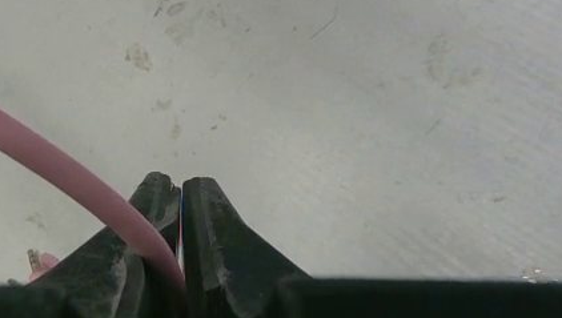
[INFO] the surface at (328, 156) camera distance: 24.5 cm
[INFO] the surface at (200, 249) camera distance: 9.5 cm
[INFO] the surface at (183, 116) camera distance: 27.5 cm
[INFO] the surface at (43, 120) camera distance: 30.4 cm
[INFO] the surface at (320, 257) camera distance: 23.3 cm
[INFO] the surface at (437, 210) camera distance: 22.5 cm
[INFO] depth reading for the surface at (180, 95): 27.9 cm
